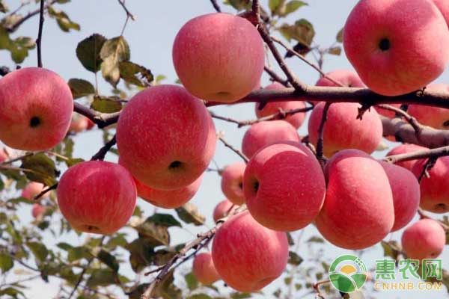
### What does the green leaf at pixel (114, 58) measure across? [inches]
Maybe 1.1 inches.

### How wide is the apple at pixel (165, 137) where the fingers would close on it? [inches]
Around 3.1 inches across.

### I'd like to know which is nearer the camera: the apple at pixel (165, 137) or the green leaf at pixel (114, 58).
That's the apple.

